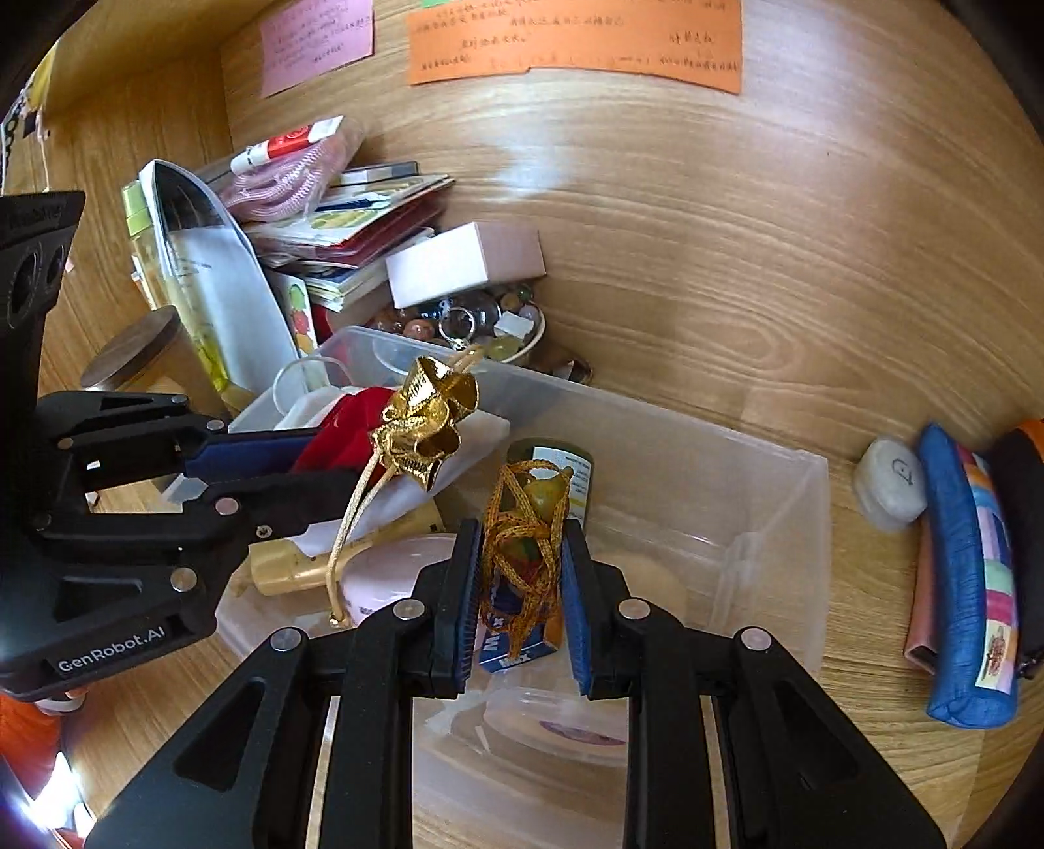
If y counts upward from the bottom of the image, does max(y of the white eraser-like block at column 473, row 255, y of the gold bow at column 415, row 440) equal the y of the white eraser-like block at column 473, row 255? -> yes
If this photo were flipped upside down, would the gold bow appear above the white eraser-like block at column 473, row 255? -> yes
